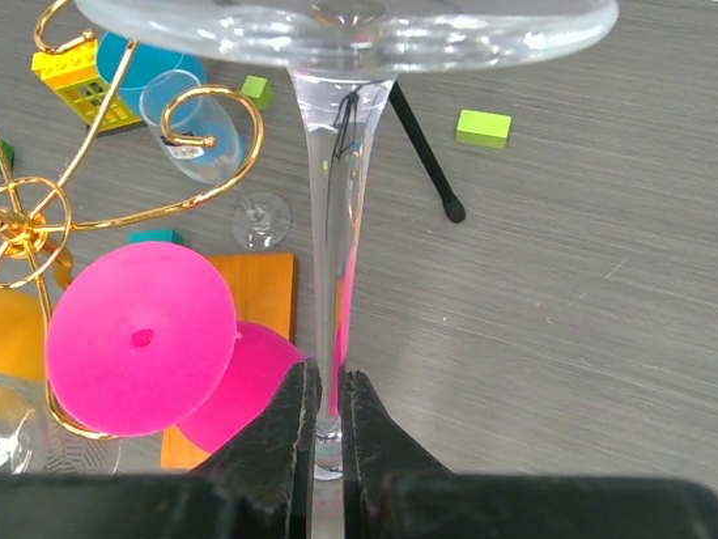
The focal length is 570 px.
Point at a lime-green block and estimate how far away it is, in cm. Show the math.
Position in the image: (483, 130)
Endpoints: (457, 125), (508, 133)
Apparent span = √((508 − 457)² + (133 − 125)²) = 52 px
Physical span ≈ 5.1 cm
Depth = focal length × physical span / apparent span = 570 × 5.1 / 52 = 55.9 cm
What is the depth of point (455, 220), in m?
0.561
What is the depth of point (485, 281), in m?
0.547
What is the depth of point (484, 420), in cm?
51.4
